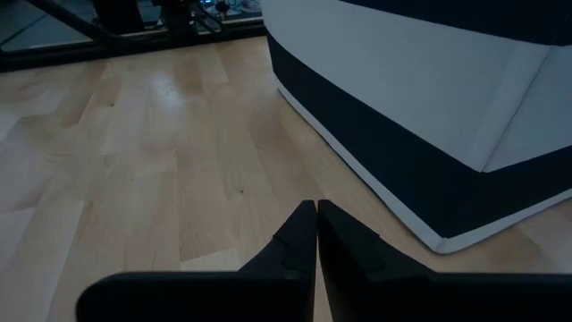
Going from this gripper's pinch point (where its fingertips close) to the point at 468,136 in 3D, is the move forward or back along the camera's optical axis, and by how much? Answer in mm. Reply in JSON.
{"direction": "forward", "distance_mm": 39}

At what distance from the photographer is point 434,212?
195 millimetres

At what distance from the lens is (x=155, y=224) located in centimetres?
25.1

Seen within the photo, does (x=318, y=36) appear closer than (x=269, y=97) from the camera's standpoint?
Yes

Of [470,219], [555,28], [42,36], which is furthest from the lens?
[42,36]

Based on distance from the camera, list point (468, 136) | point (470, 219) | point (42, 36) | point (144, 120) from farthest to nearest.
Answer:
point (42, 36)
point (144, 120)
point (470, 219)
point (468, 136)

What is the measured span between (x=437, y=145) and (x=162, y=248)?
8.41 inches

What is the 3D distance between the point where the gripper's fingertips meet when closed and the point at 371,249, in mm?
44

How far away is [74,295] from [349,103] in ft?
0.813

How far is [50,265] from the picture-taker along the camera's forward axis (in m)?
0.223

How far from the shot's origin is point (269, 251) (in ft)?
0.218

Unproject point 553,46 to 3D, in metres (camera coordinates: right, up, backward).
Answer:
(0.097, 0.042, -0.104)

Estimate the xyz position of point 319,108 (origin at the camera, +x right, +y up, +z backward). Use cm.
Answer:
(3.3, 5.5, -29.8)

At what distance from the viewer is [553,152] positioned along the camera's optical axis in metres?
0.173

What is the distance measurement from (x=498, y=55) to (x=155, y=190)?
0.933ft

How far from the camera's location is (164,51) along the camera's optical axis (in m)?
0.644

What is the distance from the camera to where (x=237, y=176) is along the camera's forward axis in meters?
0.298

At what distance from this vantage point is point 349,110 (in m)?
0.240

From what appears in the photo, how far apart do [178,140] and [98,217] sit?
0.127 m

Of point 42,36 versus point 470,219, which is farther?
point 42,36

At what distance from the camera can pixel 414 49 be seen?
156mm

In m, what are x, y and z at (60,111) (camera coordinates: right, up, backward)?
(-0.343, 0.077, -0.432)

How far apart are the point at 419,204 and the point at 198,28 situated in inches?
25.58

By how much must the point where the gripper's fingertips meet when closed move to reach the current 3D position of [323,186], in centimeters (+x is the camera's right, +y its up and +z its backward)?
(2.5, -0.5, -17.4)

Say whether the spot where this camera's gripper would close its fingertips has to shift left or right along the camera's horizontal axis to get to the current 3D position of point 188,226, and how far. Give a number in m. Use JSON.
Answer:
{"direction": "left", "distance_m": 0.096}

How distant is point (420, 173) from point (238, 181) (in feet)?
0.561

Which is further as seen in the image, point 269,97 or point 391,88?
point 269,97
